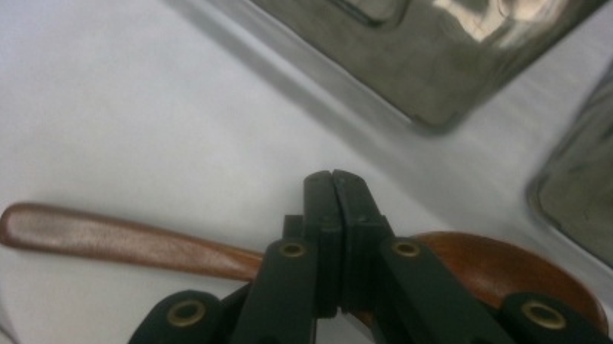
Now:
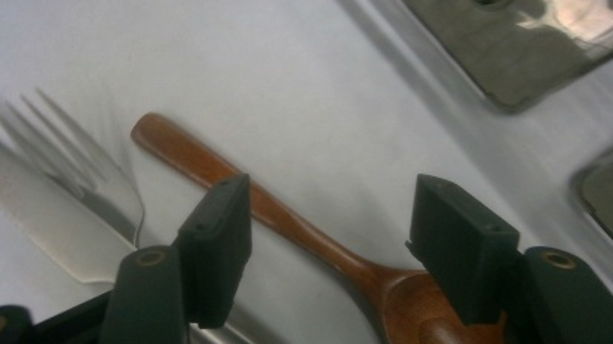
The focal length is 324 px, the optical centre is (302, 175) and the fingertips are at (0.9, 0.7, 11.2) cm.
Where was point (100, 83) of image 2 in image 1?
out of view
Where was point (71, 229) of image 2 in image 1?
out of view
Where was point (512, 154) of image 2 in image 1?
[456, 179]
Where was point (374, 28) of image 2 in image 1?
[272, 70]
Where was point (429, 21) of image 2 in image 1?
[329, 50]
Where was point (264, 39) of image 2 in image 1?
[147, 109]
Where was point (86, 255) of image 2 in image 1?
out of view
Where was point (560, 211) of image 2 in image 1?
[522, 229]
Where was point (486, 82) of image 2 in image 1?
[407, 105]
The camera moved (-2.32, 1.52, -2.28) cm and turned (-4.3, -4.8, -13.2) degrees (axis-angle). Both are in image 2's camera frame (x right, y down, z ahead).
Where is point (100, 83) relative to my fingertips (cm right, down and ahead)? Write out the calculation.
In image 1: out of view, so can't triangulate
Depth by eye ≈ 14.2 cm
Right of the camera ≈ -9.0 cm
Down from the camera ≈ -4.1 cm
From the fingertips = (right, down, depth) − fingertips = (-9.0, -4.1, 14.2) − (0.9, 0.7, 11.2) = (-9.9, -4.8, 3.0) cm
Would the fingertips close on that exact spot? no
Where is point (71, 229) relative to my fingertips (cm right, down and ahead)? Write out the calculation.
In image 1: out of view, so can't triangulate
Depth by eye ≈ 12.0 cm
Right of the camera = (x − centre x) × depth ÷ focal length = (71 − 302) × 12.0 ÷ 324 = -8.6 cm
Down from the camera = (y − centre y) × depth ÷ focal length = (229 − 175) × 12.0 ÷ 324 = 2.0 cm
From the fingertips = (right, down, depth) − fingertips = (-8.6, 2.0, 12.0) − (0.9, 0.7, 11.2) = (-9.5, 1.3, 0.8) cm
Would the fingertips close on that exact spot? no
